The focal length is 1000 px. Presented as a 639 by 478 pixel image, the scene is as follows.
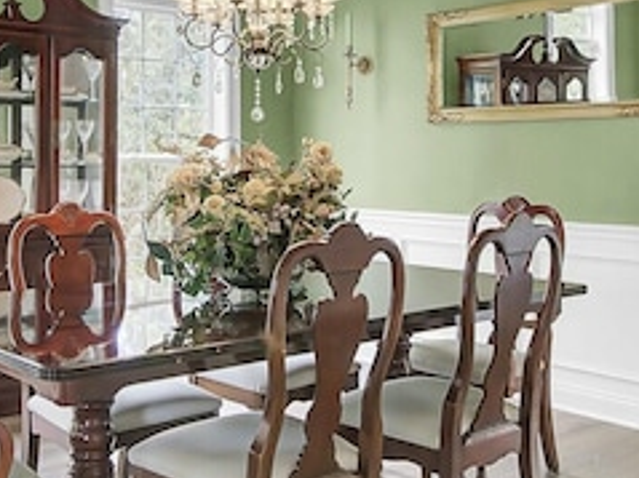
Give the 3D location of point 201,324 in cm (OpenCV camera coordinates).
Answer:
(-31, 22, 266)

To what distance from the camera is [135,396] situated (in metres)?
3.01

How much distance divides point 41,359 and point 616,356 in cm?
306

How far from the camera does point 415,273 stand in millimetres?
3610

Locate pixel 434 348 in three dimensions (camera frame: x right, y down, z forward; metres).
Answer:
(0.43, 0.41, 3.84)

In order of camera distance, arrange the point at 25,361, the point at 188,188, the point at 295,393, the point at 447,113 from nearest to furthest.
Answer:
the point at 25,361, the point at 188,188, the point at 295,393, the point at 447,113

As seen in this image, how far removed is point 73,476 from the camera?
2379mm

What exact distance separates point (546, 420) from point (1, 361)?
7.41 feet

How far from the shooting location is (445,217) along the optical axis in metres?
5.30

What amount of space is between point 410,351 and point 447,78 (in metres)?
1.94

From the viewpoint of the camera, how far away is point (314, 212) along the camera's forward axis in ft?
9.24

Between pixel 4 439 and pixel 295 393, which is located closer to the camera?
pixel 4 439

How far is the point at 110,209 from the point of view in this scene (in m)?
4.85

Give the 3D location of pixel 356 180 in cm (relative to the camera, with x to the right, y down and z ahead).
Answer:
(21, -34, 581)

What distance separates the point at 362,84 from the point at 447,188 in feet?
2.84

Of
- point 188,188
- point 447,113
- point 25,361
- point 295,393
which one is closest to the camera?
point 25,361

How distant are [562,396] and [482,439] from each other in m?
2.04

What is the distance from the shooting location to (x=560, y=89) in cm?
473

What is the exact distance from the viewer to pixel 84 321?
2724 mm

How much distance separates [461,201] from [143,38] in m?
2.00

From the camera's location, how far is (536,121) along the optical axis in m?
4.86

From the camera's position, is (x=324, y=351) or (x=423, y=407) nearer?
(x=324, y=351)

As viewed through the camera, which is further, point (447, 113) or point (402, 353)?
point (447, 113)
